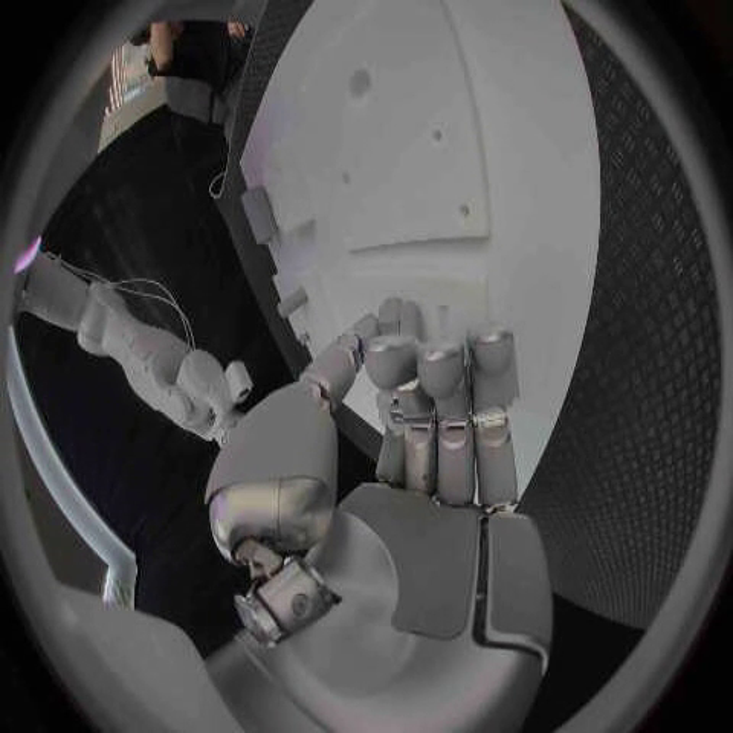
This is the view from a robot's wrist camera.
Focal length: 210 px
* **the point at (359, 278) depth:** 16.6 centimeters.
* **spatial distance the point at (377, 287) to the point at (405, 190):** 6.5 centimeters.
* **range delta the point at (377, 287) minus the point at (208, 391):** -12.8 centimeters.
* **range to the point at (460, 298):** 10.7 centimeters.
